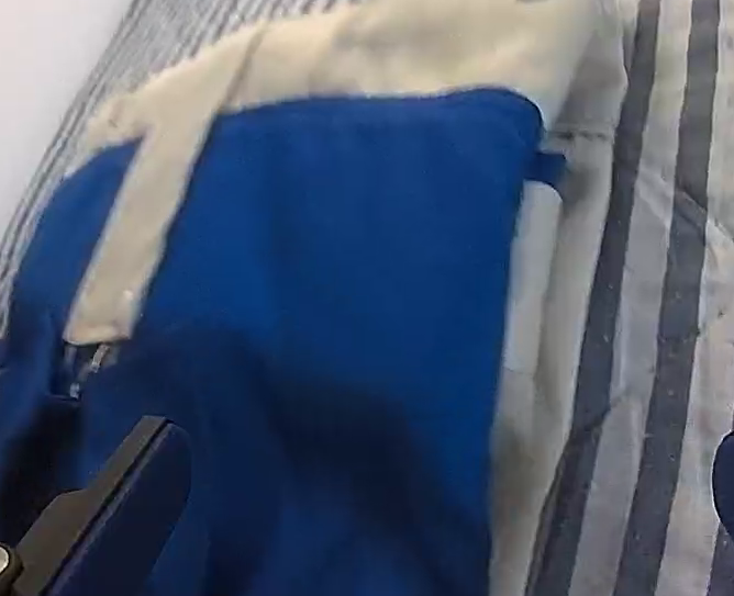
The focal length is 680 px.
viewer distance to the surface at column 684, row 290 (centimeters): 16
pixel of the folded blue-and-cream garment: column 320, row 303
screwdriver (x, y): Not found.
